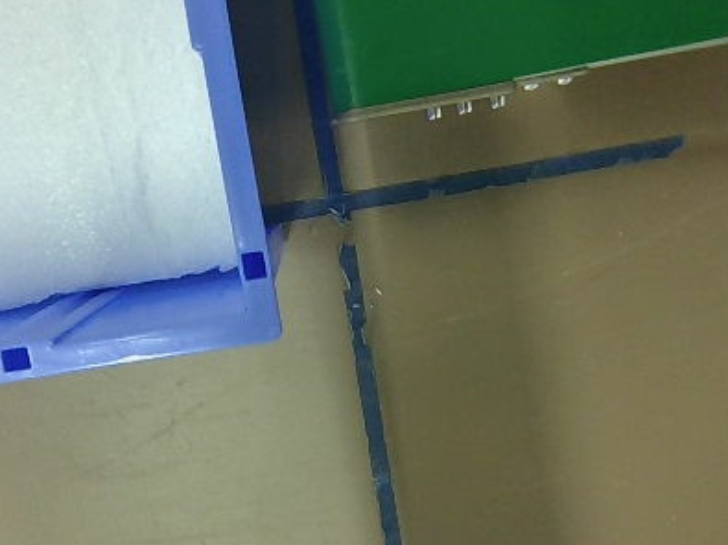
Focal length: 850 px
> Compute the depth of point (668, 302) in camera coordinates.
About 47.7 centimetres.
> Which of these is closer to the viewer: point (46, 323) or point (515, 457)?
Point (46, 323).
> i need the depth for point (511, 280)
About 47.0 centimetres.
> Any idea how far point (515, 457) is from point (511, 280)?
About 10.1 centimetres.
